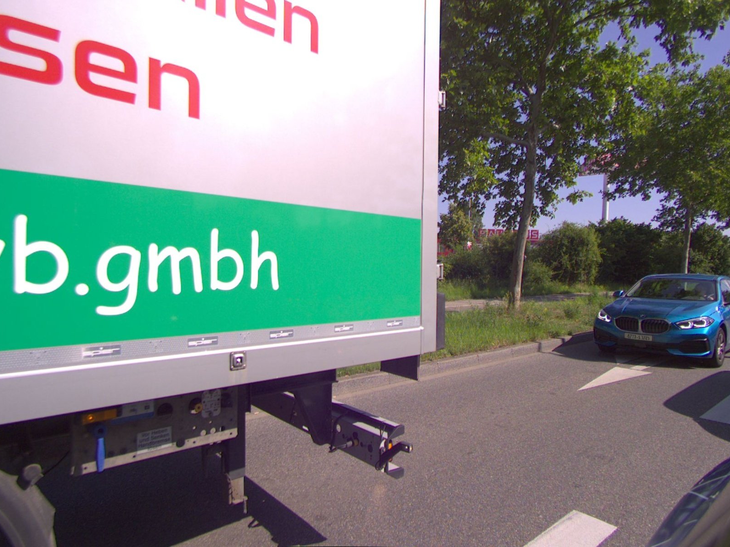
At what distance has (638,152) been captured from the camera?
21384mm

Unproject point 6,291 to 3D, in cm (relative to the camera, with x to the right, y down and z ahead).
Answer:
(-99, 5, 119)

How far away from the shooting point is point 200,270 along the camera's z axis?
146cm

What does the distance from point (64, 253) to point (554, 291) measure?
27.0 meters

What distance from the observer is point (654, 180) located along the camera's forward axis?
24.1m

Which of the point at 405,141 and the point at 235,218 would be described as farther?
the point at 405,141

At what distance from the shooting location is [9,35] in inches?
46.3

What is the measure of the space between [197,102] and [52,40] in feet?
1.34

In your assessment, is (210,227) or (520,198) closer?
(210,227)

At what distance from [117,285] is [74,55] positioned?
1.98ft

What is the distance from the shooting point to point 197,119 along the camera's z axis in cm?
142

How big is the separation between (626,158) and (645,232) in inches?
671

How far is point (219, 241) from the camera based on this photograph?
148 cm

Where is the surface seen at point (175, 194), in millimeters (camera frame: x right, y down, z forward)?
(-595, -238, 1386)

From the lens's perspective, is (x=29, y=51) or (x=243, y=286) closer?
(x=29, y=51)

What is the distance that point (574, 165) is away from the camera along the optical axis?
41.4 feet

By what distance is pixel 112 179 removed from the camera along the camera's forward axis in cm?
124

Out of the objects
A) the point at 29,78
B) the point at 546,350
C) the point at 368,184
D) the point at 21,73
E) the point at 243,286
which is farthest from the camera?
the point at 546,350

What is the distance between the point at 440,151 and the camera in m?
2.41

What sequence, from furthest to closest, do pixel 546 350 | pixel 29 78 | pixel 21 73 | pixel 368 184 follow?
pixel 546 350 > pixel 368 184 > pixel 21 73 > pixel 29 78

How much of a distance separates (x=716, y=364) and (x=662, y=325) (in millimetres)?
1011

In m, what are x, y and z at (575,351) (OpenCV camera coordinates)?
(3.79, 1.35, 8.47)

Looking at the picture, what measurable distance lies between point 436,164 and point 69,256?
175 cm
